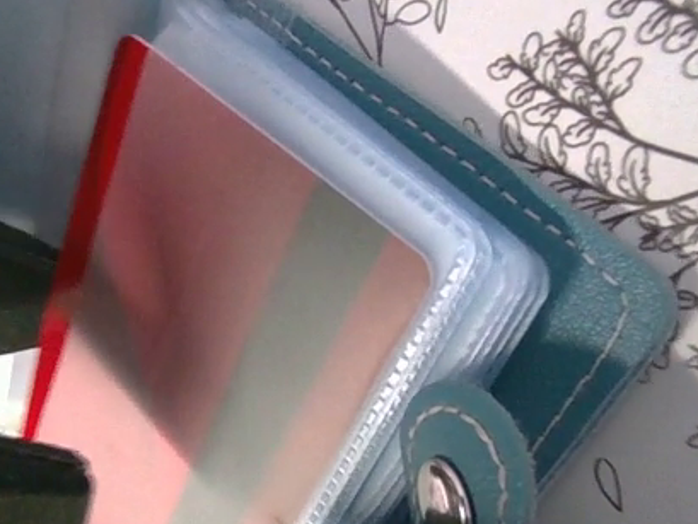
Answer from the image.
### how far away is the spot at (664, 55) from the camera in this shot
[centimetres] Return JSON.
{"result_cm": 6.8}

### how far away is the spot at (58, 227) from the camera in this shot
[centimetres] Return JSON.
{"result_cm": 12.5}

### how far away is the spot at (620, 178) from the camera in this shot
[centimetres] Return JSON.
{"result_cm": 7.2}

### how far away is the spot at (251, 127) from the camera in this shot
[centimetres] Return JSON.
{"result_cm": 9.0}

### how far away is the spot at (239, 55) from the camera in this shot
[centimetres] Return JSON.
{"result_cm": 9.3}

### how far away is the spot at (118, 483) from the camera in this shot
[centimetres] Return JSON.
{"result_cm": 11.9}

